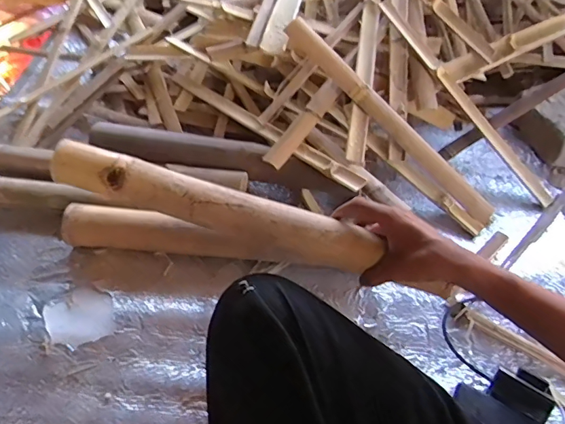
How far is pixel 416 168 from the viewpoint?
88.5cm

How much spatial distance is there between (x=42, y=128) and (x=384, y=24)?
75.0 cm

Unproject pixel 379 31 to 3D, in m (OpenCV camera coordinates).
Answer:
(0.201, -0.371, 0.933)

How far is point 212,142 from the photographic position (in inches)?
33.73

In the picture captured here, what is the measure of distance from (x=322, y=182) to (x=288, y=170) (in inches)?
2.57

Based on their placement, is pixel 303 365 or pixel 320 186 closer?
pixel 303 365

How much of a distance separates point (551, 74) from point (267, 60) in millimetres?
703

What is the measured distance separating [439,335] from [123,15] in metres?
0.988

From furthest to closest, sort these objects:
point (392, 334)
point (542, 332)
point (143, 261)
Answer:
point (143, 261) → point (392, 334) → point (542, 332)

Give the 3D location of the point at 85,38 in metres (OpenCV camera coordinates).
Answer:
(-0.540, -0.477, 1.262)

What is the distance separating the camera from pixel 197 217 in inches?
22.35

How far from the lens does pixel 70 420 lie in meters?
0.635

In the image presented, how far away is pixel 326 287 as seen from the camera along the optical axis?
754 millimetres

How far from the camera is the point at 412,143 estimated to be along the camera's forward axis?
2.787 feet

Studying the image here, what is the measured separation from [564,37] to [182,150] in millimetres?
831

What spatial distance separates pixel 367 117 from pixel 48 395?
686 mm

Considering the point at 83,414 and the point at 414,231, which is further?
the point at 83,414

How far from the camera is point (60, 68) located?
3.971 ft

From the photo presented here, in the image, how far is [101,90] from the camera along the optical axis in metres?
1.055

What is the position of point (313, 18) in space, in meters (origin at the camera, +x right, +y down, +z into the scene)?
(0.069, -0.428, 1.006)

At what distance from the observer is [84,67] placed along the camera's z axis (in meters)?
1.104

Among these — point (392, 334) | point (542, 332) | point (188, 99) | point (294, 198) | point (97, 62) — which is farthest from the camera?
point (97, 62)

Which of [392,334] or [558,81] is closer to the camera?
[392,334]
